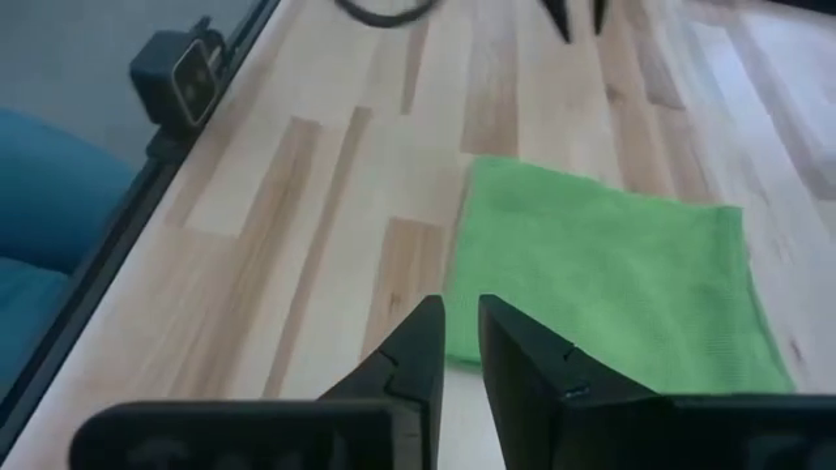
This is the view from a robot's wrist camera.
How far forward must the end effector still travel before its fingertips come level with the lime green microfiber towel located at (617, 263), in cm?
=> 17.2cm
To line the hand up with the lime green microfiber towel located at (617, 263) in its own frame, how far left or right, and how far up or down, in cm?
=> right by 12.6cm, down by 6.4cm
